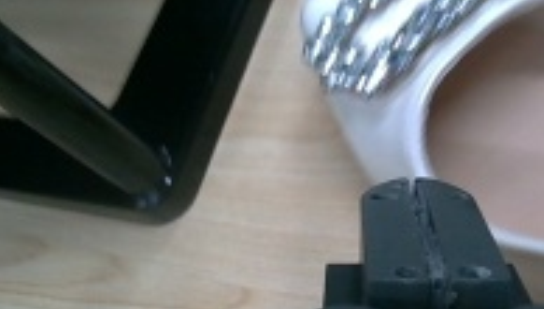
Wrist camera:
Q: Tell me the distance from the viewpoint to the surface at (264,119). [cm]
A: approx. 20.9 cm
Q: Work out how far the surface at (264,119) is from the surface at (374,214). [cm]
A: approx. 11.2 cm
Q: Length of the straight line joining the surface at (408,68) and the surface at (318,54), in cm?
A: approx. 3.1 cm
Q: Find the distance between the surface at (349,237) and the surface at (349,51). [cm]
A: approx. 5.5 cm
